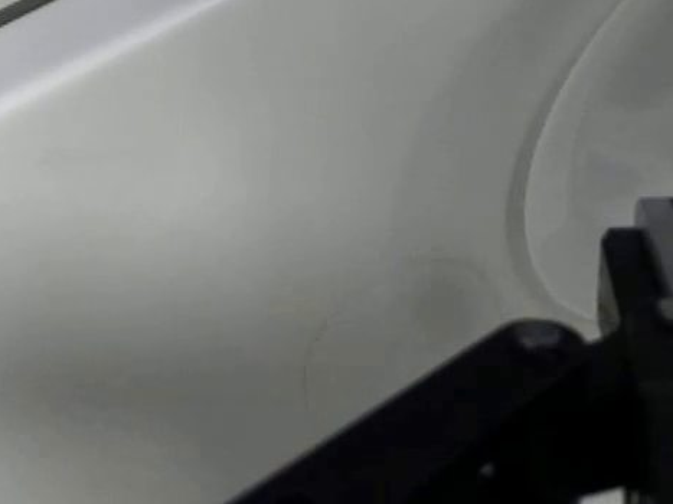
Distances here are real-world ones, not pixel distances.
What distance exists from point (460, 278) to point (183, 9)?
0.494ft

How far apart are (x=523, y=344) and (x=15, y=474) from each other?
0.823 feet

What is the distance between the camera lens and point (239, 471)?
377 mm

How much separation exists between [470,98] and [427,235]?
0.054m

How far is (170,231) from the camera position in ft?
0.955

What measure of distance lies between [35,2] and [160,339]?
0.107 metres

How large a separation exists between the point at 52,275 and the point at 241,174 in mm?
57

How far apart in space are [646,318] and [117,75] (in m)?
0.169

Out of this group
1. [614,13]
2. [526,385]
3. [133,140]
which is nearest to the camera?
[526,385]

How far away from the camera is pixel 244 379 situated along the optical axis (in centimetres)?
34.5

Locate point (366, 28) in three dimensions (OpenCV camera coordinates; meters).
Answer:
(0.008, -0.062, 0.269)

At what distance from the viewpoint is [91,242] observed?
284 millimetres

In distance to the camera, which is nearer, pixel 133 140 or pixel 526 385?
pixel 526 385

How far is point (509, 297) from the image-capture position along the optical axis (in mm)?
374

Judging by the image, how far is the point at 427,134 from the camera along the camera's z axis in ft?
0.993

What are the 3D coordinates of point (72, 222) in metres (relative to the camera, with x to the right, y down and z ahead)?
(-0.069, -0.009, 0.277)

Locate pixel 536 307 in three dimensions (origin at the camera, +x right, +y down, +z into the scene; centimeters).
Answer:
(7.9, 2.2, 38.4)

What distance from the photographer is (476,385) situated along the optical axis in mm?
113

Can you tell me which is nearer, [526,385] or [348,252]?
[526,385]

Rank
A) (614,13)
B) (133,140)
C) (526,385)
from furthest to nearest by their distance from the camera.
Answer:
(614,13) → (133,140) → (526,385)

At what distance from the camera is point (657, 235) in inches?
5.83

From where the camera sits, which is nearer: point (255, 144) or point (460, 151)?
point (255, 144)

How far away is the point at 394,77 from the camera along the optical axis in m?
0.283
